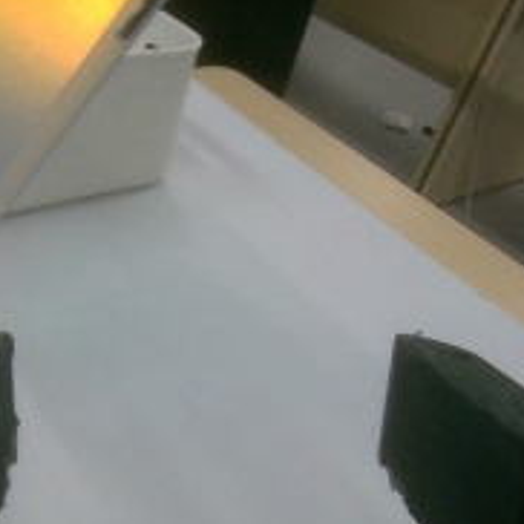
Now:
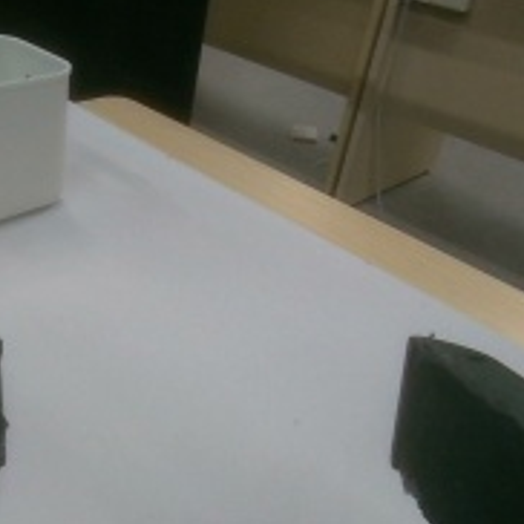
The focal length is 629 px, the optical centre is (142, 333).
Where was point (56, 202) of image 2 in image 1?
[155, 182]
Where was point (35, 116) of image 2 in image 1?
[154, 91]
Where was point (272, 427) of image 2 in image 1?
[364, 469]
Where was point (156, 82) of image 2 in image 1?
[261, 52]
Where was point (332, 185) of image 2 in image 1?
[419, 181]
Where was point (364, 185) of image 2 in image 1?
[453, 185]
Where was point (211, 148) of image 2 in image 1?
[319, 139]
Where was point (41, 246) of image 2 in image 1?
[138, 228]
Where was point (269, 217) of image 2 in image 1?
[378, 229]
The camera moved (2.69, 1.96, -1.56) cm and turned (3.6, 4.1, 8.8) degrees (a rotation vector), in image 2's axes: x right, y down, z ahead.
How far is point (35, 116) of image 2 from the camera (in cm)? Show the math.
In image 1: (154, 91)
Lens distortion: small
Corrected for the turn = (154, 91) rotated by (-3.6, -4.1, -8.8) degrees = (76, 139)
Disparity in x = 76 - 35 = 41 px
Pixels from centre = 76 - 142 = -66 px
Depth = (focal length * move right - pixels from centre * move ahead) / disparity = (629 * 2.69 - (-66) * (-1.56)) / 41 = (1692.01 - 102.96) / 41 = 1589.05 / 41 = 38.8 cm
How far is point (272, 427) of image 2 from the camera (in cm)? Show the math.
In image 1: (364, 469)
Lens distortion: small
Corrected for the turn = (364, 469) rotated by (-3.6, -4.1, -8.8) degrees = (338, 475)
Disparity in x = 338 - 272 = 66 px
Pixels from centre = 338 - 142 = 196 px
Depth = (focal length * move right - pixels from centre * move ahead) / disparity = (629 * 2.69 - 196 * (-1.56)) / 66 = (1692.01 - (-305.76)) / 66 = 1997.77 / 66 = 30.3 cm
